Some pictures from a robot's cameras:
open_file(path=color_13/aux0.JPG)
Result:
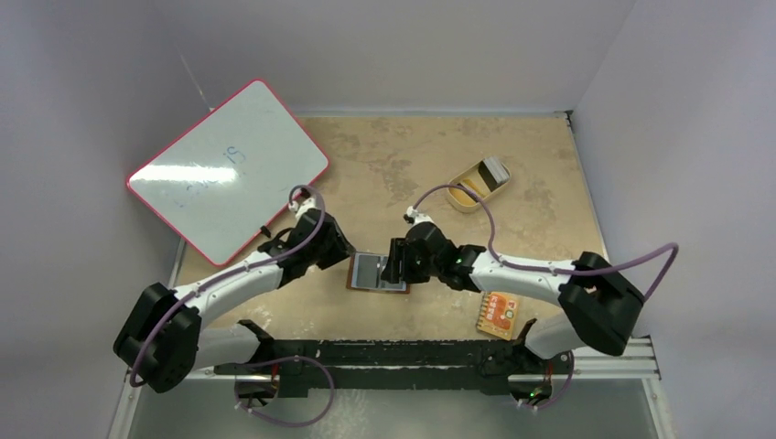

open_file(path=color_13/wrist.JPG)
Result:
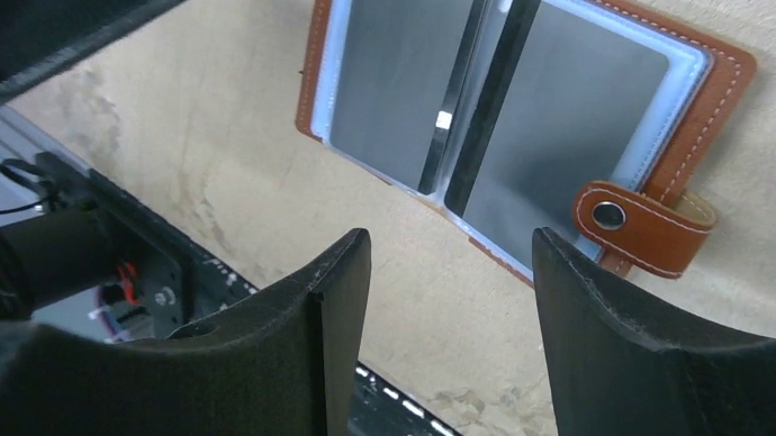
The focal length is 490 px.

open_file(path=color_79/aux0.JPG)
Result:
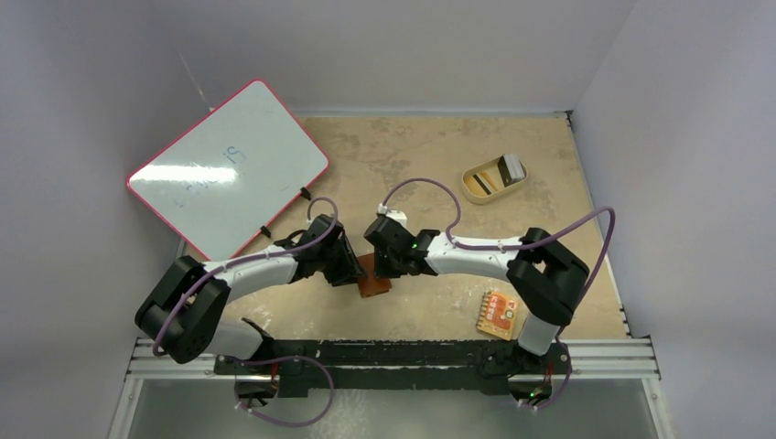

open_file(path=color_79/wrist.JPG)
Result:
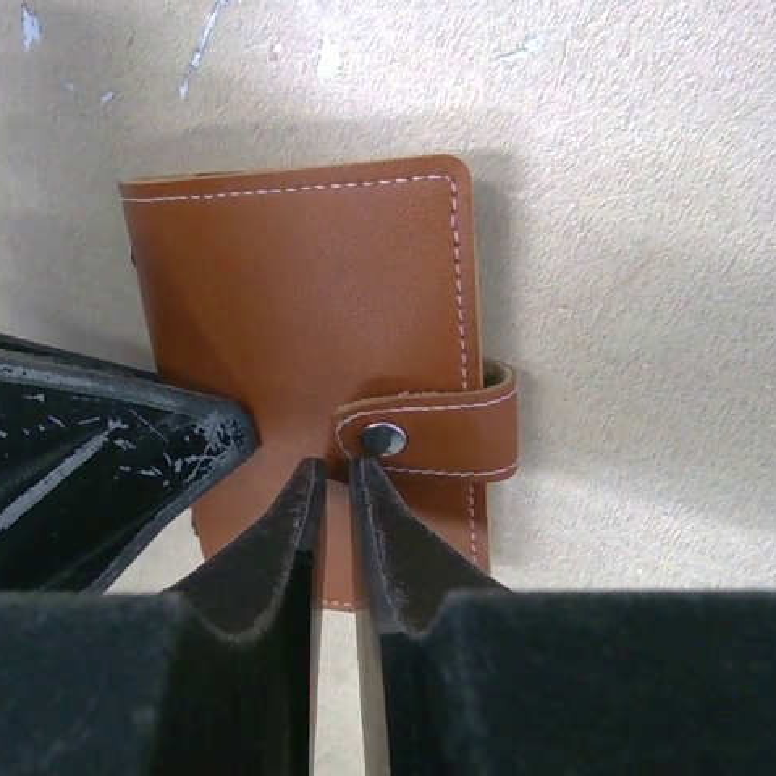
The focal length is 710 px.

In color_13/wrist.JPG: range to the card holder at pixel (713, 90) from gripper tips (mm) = 85
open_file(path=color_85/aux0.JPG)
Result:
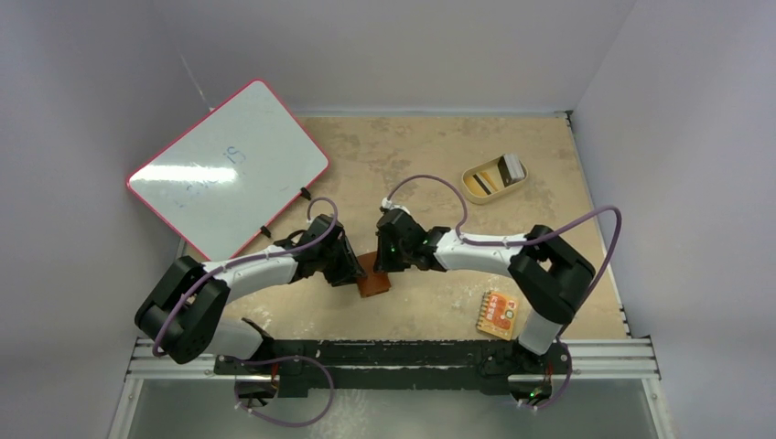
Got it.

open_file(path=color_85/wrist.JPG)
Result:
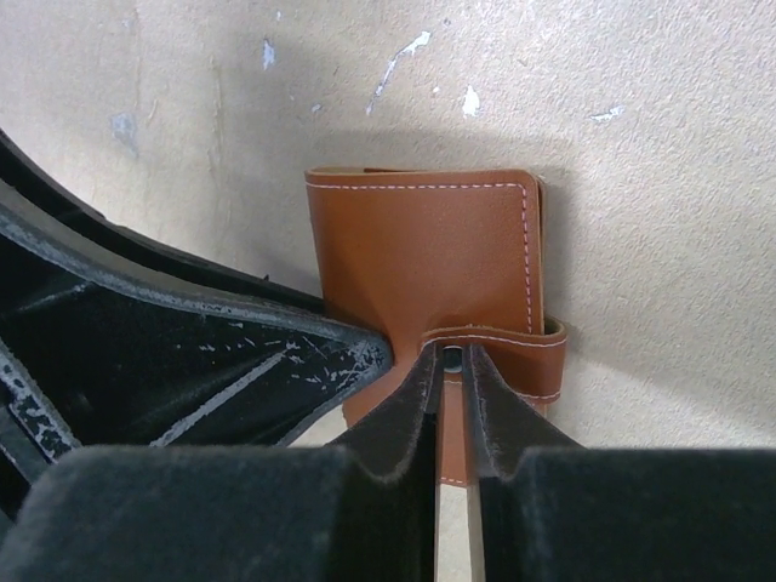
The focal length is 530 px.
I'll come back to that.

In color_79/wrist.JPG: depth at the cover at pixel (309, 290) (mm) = 137
